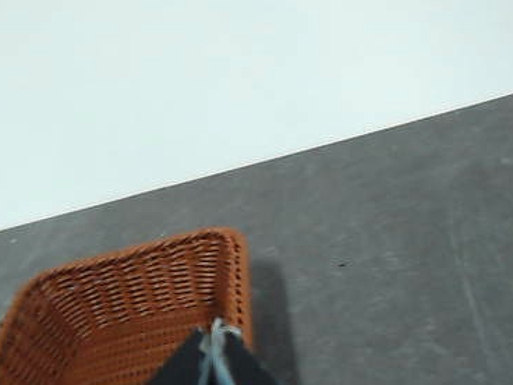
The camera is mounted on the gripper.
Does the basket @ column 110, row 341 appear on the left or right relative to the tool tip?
left
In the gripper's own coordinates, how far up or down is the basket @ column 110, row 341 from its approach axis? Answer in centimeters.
down 20.2 cm
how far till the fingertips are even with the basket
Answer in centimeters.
32.3 cm
